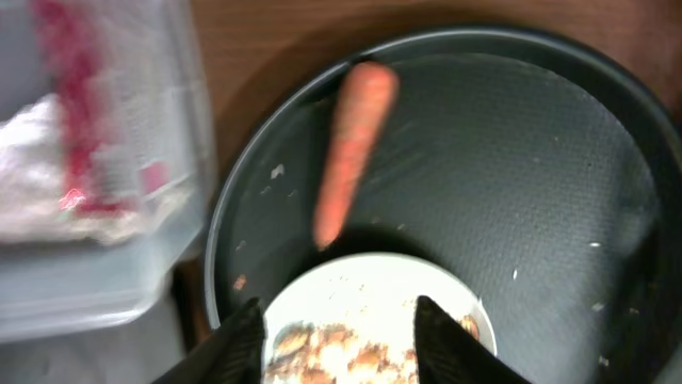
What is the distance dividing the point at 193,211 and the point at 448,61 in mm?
208

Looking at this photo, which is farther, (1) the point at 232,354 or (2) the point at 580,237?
(2) the point at 580,237

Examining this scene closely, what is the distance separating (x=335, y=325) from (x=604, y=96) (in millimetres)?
252

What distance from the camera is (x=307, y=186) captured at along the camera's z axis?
25.1 cm

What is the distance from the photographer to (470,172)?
0.251 meters

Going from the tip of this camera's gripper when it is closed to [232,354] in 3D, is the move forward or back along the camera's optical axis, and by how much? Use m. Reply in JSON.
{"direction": "back", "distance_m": 0.027}

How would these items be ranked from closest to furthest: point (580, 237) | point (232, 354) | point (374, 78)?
point (232, 354) → point (374, 78) → point (580, 237)

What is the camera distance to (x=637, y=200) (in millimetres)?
256

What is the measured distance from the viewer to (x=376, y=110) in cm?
21.1

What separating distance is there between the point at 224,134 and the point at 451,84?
6.41 inches

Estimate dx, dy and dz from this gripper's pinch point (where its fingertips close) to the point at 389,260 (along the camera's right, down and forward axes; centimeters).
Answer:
(3.5, 1.5, 15.4)

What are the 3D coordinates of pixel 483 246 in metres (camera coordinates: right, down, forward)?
(0.107, 0.041, 0.263)

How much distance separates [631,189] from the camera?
0.254 meters

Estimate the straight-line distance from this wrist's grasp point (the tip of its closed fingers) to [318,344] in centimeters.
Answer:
19.2

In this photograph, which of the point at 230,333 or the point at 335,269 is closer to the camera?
the point at 230,333

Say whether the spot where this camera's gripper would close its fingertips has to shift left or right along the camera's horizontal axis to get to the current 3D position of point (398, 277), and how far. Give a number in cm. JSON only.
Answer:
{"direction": "right", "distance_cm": 4.2}

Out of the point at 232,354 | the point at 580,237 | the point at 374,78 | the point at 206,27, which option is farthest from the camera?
the point at 580,237

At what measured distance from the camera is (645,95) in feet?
0.737

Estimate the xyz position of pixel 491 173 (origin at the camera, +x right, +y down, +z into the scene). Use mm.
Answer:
(109, -14, 251)

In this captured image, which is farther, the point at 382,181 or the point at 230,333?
the point at 382,181

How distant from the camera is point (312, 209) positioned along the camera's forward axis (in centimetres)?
25.5

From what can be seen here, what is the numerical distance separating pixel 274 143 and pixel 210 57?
73 mm

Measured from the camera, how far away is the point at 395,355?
0.264 m

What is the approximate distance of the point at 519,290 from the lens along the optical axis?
0.271m

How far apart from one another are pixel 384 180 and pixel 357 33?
10.3 centimetres

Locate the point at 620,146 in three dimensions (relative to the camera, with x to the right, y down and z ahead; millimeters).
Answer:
(201, -33, 247)

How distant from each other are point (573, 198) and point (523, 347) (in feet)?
0.417
